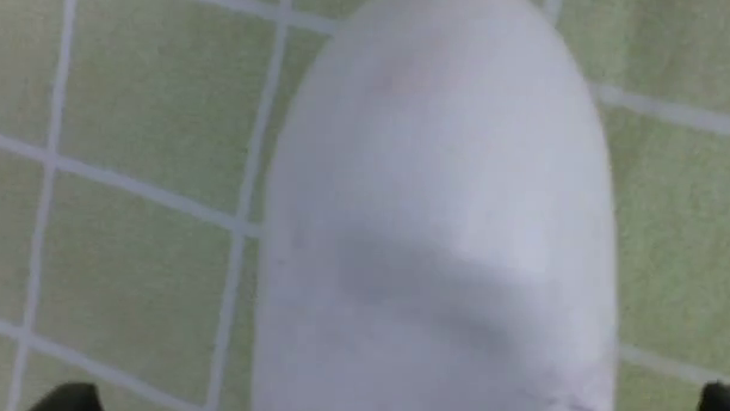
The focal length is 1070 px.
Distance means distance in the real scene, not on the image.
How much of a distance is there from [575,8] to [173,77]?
0.08 m

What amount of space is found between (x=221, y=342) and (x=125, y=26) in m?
0.06

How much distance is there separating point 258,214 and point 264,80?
0.97 inches

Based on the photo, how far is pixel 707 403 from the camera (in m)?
0.11

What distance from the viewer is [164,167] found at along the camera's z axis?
207 millimetres

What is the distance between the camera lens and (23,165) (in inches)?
8.73

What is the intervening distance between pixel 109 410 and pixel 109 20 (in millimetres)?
79

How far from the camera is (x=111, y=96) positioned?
210 millimetres

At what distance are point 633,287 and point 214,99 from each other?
83 mm

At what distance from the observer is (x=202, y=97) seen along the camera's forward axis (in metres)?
0.20

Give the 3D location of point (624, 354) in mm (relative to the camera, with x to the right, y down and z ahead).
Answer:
(42, 24, 174)

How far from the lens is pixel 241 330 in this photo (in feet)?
0.67

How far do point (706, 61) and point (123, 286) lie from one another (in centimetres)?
11.9

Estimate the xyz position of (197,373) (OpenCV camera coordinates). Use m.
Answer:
(-0.033, 0.033, 0.211)

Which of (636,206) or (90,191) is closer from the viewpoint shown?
(636,206)

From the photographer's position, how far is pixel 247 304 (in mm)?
203

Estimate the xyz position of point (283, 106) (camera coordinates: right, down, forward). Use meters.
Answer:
(-0.015, -0.018, 0.194)

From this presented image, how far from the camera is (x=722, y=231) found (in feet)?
0.54

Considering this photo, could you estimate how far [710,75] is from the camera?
0.528 ft
